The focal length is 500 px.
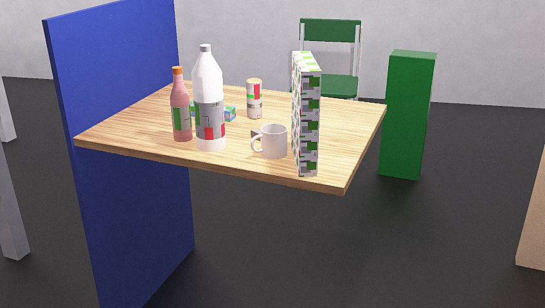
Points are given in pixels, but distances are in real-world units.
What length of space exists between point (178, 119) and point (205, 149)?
0.13m

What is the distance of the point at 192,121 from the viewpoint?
170.2 centimetres

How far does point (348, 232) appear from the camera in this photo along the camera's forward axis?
8.671 ft

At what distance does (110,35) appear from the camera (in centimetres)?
168.5

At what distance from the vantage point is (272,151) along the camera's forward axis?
4.727 feet

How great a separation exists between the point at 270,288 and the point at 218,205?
2.500ft

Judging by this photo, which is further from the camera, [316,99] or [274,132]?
[274,132]

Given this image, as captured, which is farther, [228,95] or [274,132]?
[228,95]

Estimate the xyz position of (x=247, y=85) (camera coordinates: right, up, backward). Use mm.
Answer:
(-83, 229, -1681)

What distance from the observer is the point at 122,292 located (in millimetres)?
1995

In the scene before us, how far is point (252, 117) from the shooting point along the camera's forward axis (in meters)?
1.72

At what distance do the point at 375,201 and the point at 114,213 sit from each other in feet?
5.21

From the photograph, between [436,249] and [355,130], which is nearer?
[355,130]

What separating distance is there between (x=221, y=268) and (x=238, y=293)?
0.642 ft

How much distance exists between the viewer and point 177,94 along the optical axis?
1.50 meters

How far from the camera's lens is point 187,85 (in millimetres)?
2058

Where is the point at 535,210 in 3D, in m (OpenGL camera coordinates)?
(1.180, -0.252, -2.249)

